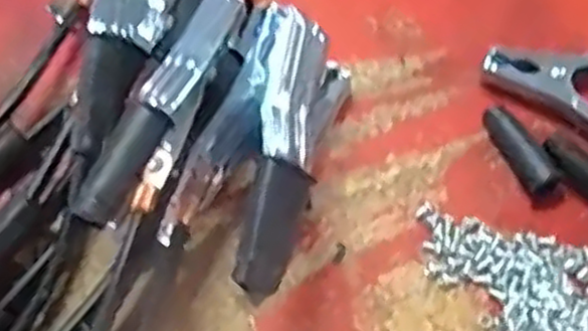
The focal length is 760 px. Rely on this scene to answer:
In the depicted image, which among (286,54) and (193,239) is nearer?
(286,54)

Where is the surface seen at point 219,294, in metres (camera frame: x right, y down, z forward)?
(-0.041, 0.071, 0.426)

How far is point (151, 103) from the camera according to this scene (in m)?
0.367

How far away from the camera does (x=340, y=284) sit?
43.0 cm

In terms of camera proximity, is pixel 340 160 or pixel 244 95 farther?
pixel 340 160

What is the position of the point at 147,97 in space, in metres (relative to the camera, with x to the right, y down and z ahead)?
(-0.070, -0.033, 0.368)

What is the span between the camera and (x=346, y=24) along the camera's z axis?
0.514 metres

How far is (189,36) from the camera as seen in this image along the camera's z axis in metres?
0.393

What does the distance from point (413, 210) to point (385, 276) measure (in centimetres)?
4.4

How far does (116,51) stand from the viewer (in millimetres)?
392

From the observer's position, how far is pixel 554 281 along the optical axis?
42.2 centimetres

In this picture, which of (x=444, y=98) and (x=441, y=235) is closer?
(x=441, y=235)

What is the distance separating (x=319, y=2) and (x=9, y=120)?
21.2 cm

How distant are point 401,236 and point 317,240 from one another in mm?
49

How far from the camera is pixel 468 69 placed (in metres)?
0.488

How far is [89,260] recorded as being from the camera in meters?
0.434

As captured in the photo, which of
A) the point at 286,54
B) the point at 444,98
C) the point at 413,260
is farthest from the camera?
the point at 444,98

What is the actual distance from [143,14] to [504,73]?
22.1 cm

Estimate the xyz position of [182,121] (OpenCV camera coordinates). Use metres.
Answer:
(-0.061, -0.024, 0.420)

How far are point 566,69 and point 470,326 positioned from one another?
172mm

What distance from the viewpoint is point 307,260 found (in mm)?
436

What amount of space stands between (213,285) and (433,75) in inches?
7.65

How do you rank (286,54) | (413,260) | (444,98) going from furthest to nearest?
(444,98) > (413,260) > (286,54)
